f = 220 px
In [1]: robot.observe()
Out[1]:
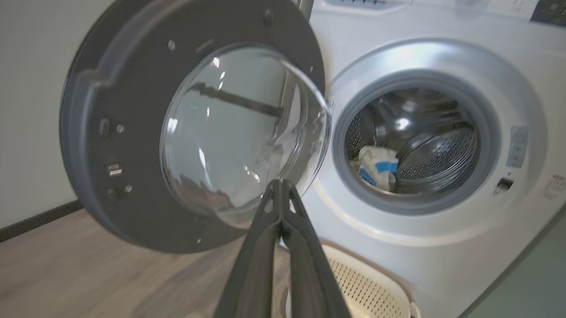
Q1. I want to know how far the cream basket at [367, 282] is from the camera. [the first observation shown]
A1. 23.5 inches

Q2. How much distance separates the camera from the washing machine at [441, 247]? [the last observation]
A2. 19.2 inches

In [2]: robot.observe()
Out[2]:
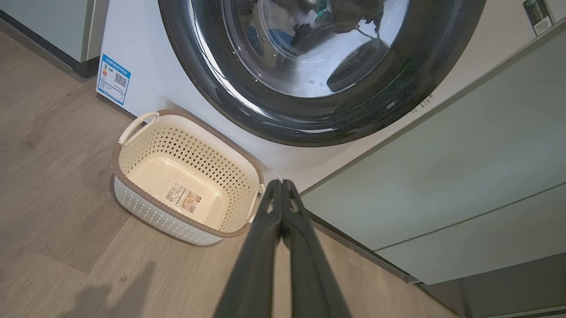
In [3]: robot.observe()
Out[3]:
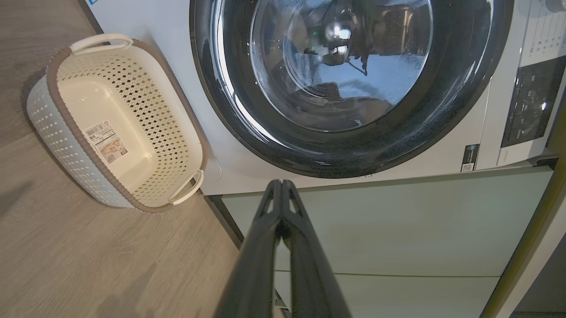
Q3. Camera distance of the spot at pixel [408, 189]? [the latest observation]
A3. 18.8 inches

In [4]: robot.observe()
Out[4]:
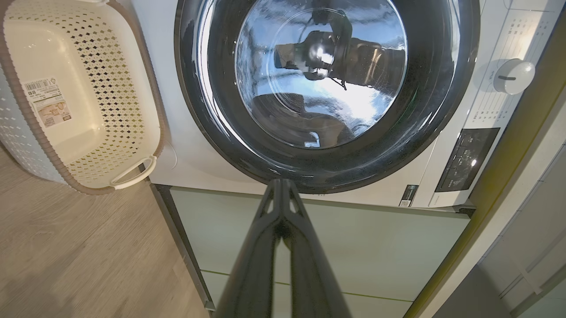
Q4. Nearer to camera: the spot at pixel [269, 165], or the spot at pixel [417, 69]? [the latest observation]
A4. the spot at pixel [417, 69]

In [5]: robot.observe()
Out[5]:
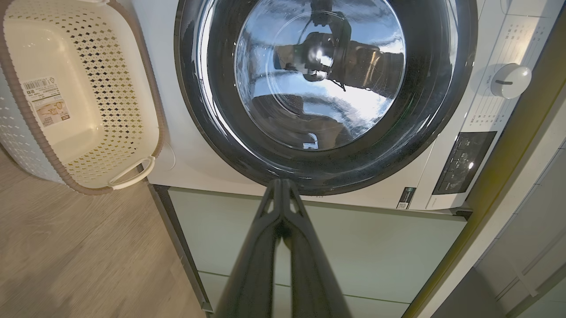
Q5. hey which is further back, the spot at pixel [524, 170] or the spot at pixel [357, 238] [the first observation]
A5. the spot at pixel [357, 238]

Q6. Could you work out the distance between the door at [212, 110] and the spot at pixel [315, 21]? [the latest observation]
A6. 9.4 inches

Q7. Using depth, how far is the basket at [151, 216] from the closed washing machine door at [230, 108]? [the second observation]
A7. 10.1 inches

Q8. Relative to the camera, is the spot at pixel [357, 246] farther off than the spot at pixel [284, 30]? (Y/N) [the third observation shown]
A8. Y

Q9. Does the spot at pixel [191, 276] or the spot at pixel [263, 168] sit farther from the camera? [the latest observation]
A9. the spot at pixel [191, 276]

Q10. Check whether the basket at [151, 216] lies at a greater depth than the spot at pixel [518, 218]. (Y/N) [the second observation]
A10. N

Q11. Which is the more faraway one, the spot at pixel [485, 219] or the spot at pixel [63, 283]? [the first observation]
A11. the spot at pixel [63, 283]

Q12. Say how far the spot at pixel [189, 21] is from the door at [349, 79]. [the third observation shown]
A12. 11.6 inches

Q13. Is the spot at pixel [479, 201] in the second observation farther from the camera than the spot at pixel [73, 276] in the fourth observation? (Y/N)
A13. Y

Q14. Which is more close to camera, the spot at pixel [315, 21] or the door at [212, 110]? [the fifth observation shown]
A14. the spot at pixel [315, 21]

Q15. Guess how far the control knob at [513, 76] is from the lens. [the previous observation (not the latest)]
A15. 12.7 inches

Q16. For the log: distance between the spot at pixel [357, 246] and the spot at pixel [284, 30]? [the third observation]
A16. 23.6 inches

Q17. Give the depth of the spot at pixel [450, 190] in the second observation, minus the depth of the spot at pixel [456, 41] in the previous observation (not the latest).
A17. 9.1 inches

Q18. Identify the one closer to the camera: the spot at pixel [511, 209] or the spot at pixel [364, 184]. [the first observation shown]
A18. the spot at pixel [511, 209]

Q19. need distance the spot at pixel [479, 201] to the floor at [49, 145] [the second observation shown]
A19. 40.3 inches

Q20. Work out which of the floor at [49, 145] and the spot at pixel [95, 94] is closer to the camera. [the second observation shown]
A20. the floor at [49, 145]

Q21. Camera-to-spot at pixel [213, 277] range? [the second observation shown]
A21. 19.1 inches

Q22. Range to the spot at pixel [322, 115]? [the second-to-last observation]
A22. 16.9 inches

